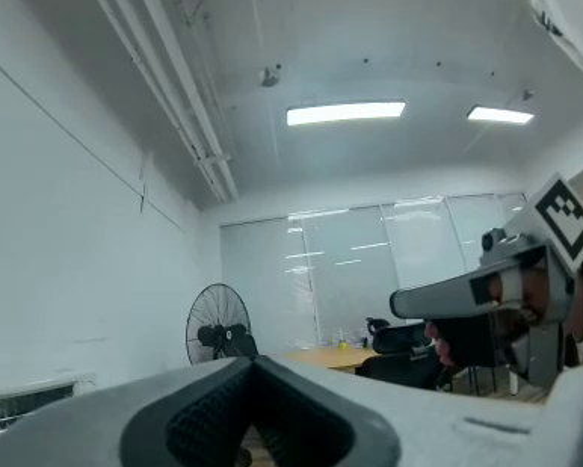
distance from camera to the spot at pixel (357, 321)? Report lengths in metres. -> roughly 2.69 m
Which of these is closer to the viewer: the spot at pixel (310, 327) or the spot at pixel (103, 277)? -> the spot at pixel (103, 277)
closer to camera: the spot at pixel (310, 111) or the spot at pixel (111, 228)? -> the spot at pixel (111, 228)
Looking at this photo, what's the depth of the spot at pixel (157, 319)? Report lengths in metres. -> roughly 1.61 m
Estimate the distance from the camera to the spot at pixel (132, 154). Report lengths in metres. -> roughly 1.60 m
